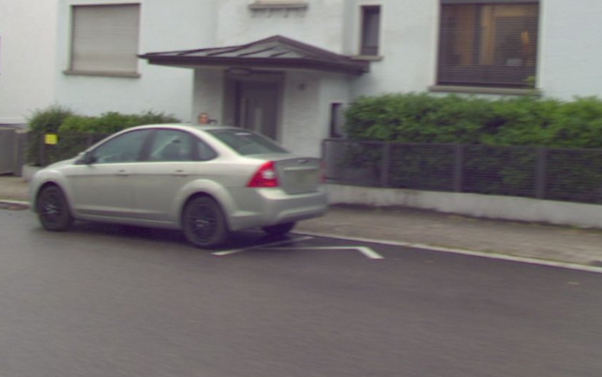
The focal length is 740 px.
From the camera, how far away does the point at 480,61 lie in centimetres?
1246

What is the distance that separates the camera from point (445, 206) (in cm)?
1174

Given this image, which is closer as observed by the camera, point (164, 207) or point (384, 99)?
point (164, 207)

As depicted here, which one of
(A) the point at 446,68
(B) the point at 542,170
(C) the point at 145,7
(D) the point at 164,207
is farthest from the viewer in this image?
(C) the point at 145,7

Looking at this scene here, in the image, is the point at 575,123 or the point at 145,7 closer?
the point at 575,123

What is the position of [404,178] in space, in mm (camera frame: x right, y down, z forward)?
(1740, -164, 12365)

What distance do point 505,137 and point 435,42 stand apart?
235 centimetres

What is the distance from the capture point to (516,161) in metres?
12.2

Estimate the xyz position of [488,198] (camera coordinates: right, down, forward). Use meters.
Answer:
(2.88, 0.14, 11.29)

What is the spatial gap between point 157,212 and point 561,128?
595 centimetres

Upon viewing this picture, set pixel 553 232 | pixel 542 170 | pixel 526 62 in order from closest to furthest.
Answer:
pixel 553 232, pixel 542 170, pixel 526 62

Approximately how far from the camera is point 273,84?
44.8ft

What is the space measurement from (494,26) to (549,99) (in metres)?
1.58

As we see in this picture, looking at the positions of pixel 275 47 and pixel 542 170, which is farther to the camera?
pixel 275 47

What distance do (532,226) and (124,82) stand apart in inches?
393

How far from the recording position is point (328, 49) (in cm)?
1350

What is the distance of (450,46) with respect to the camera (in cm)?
1290

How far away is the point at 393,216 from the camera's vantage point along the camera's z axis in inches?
456

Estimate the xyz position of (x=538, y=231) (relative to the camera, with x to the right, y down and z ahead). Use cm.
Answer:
(330, 57, 1026)

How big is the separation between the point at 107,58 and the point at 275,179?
10005 millimetres

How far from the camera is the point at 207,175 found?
8.78m

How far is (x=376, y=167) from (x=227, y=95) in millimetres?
3132

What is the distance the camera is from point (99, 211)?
9.67 meters
